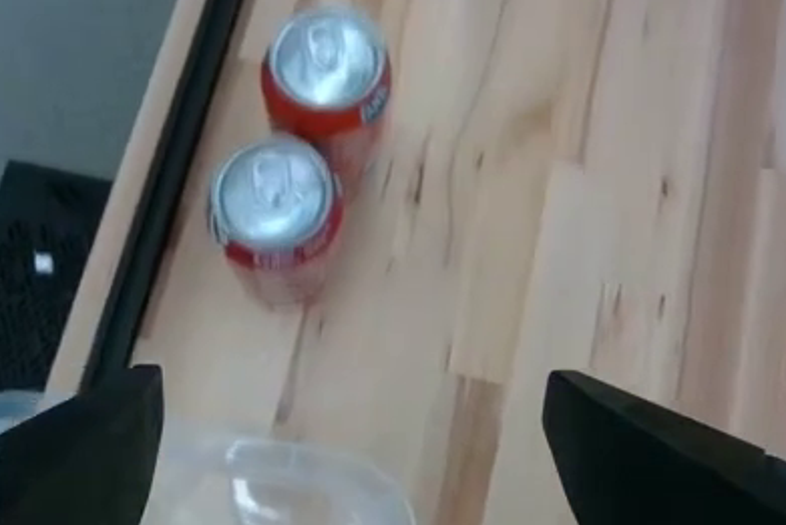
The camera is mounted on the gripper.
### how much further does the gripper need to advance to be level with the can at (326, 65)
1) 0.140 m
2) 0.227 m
2

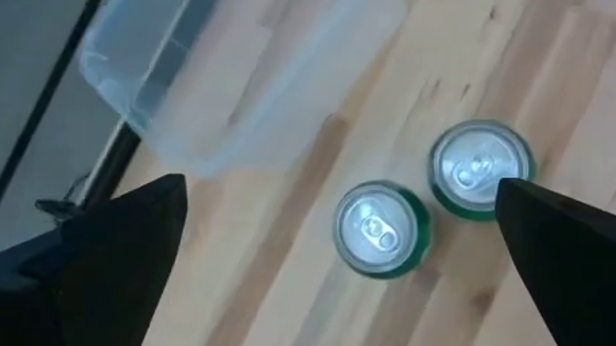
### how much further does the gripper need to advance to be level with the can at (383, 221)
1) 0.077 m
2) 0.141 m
2

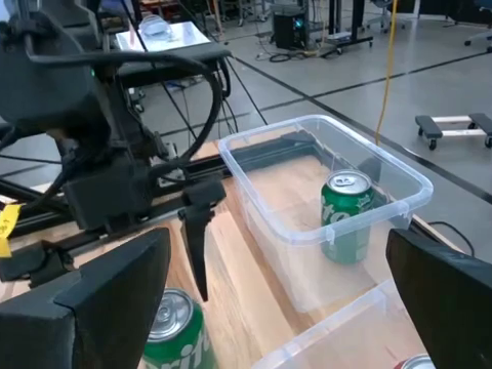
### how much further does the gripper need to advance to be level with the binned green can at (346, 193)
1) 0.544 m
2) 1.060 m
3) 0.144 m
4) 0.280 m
4

